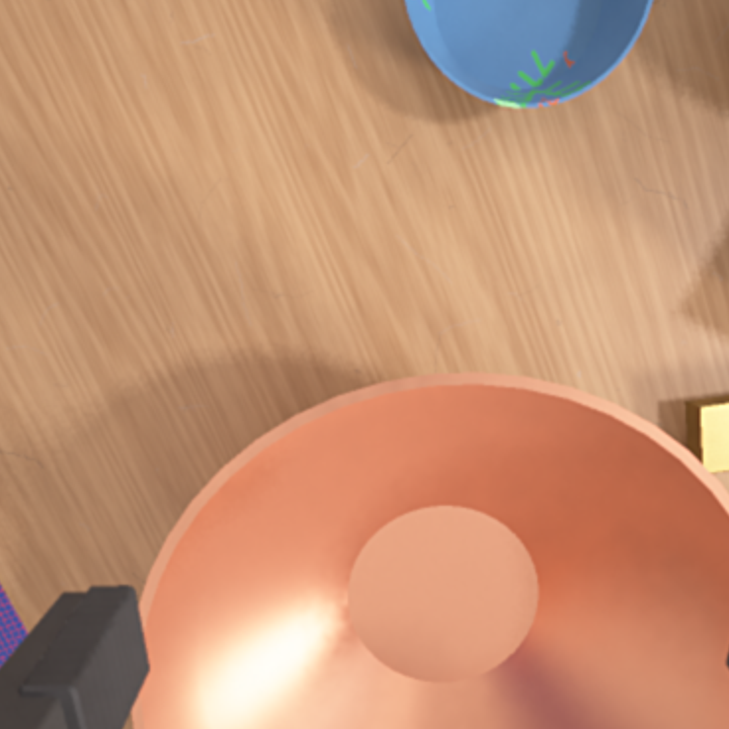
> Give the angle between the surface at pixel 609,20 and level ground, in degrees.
around 61°
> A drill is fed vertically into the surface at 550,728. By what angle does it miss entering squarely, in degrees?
around 45°
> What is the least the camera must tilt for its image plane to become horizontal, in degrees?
around 7°
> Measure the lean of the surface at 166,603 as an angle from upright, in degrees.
around 28°
